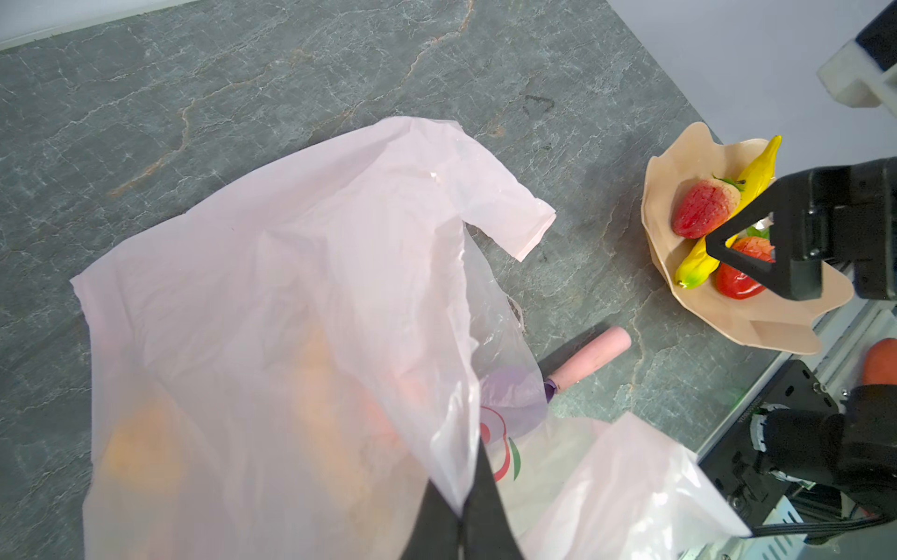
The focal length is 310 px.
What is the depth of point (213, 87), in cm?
33.9
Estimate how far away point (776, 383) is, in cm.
36.1
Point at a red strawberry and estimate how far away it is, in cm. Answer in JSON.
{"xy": [708, 205], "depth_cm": 35.0}
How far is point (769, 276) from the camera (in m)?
0.184
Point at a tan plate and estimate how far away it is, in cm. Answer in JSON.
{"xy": [764, 321], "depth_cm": 35.0}
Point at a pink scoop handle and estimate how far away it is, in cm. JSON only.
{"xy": [612, 343], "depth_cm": 32.0}
